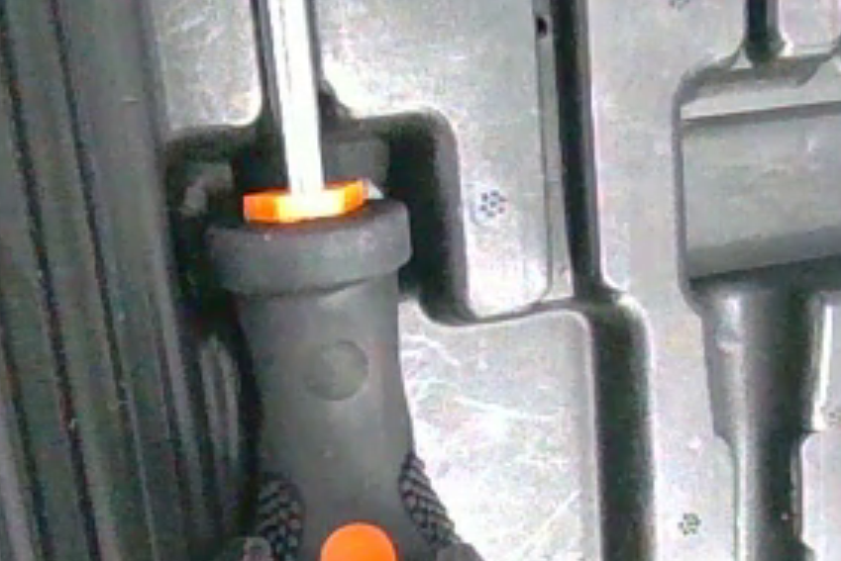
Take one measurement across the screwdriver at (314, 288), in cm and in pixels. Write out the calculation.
Actual size ≈ 2.0 cm
Opposite edges: (234, 298), (397, 279)
Size in pixels = √((397 - 234)² + (298 - 279)²) = 164 px
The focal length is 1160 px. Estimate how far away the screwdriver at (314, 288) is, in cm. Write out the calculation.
Depth = focal length · actual size / size in pixels = 1160 · 2.0 / 164 = 14.1 cm
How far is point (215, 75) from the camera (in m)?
0.13
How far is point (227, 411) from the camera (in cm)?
14.6
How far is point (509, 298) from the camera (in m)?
0.15
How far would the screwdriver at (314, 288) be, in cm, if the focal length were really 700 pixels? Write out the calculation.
Depth = focal length · actual size / size in pixels = 700 · 2.0 / 164 = 8.5 cm
